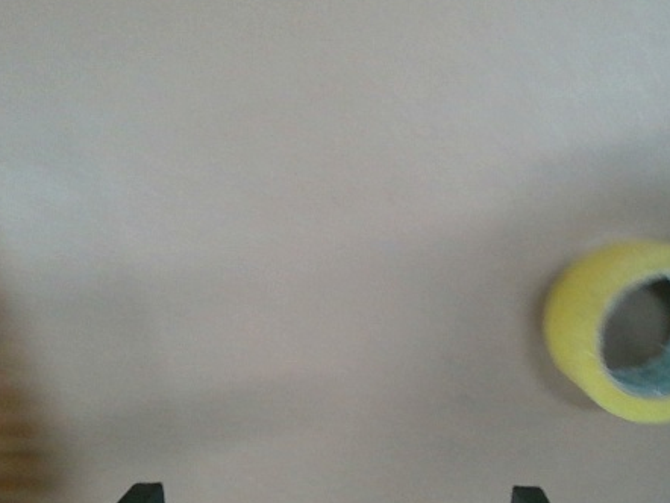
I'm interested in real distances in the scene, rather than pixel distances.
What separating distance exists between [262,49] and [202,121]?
57 mm

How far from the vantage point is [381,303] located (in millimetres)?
383

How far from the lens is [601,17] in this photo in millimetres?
359

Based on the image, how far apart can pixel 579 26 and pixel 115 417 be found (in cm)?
38.9

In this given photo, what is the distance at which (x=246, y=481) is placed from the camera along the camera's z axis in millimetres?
400

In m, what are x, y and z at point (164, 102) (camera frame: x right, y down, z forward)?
(-0.103, -0.090, 0.372)

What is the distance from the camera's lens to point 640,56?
0.361 meters

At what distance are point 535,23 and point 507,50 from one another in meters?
0.023

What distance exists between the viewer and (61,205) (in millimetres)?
381

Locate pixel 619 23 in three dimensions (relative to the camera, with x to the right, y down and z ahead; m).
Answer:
(0.175, -0.140, 0.359)

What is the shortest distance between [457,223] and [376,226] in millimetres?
52

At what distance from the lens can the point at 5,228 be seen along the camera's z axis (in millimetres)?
383

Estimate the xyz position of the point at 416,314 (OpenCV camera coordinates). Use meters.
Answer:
(0.054, 0.042, 0.384)

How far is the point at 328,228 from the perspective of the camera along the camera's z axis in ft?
1.242

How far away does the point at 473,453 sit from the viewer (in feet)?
1.292

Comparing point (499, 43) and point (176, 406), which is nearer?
point (499, 43)

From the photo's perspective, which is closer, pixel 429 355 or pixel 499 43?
pixel 499 43

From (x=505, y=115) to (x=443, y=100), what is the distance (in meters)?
0.040

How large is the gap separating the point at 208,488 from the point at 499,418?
207 mm

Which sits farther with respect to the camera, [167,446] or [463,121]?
[167,446]

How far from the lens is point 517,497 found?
13.8 cm
